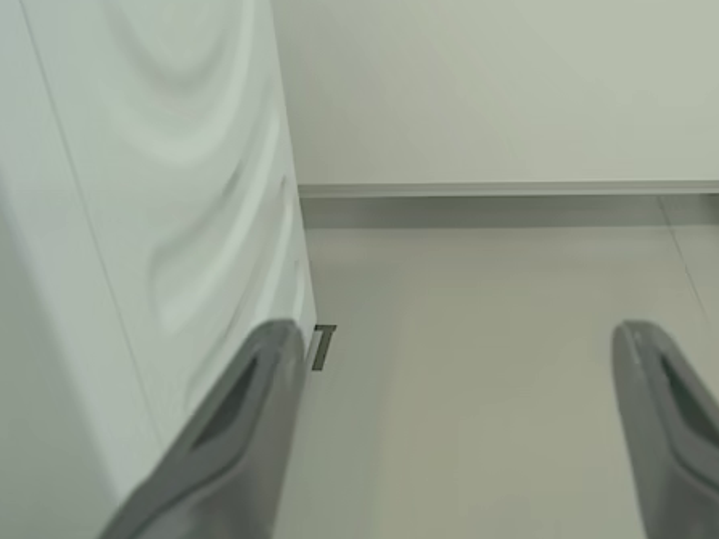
The point at x=139, y=147 is how far from the camera? 0.46 m
Compute the depth of the point at x=618, y=18 in camera coordinates. 0.97 m
Determine whether the point at x=530, y=345 or the point at x=467, y=499 is closer to the camera. the point at x=467, y=499
Depth-wise, the point at x=425, y=39 or the point at x=718, y=491: which comes first? the point at x=718, y=491
Estimate how far the point at x=467, y=499 lies from the point at x=518, y=21 in the physical scene. 0.60 m
camera to the point at x=518, y=21 distance pls 0.99 m
